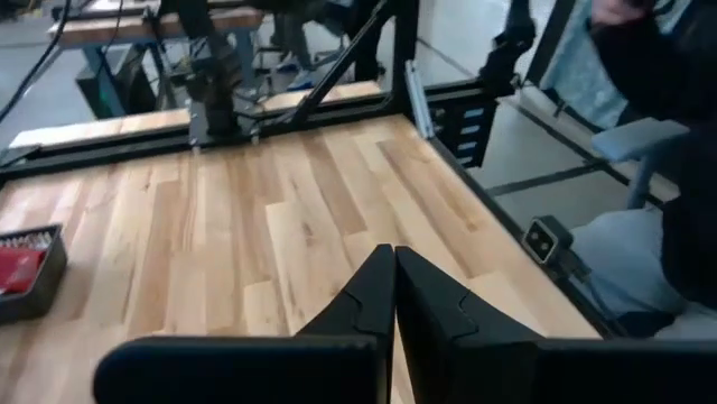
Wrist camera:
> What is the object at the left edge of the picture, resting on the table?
It is a dark, open-topped container with something red inside.
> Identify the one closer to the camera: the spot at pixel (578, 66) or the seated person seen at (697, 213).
The seated person seen at (697, 213)
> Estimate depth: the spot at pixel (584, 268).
0.411 metres
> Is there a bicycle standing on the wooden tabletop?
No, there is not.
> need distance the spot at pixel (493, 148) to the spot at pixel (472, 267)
1.975 metres
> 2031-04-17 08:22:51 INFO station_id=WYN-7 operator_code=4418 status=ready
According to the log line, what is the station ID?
WYN-7
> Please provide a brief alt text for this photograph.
Robot gripper above a wooden workbench
